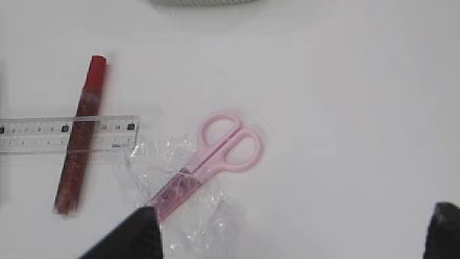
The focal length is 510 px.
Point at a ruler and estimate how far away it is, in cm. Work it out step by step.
Pixel: (25, 136)
Edges: (49, 118), (49, 153)
Apparent span = 153 − 118 = 35 px
Actual span ≈ 2.8 cm
Depth = focal length × actual span / apparent span = 510 × 2.8 / 35 = 40.8 cm
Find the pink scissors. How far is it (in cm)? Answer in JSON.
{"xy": [208, 162], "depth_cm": 37.1}
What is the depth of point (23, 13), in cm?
46.5
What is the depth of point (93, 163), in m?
0.383
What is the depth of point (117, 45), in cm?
43.7
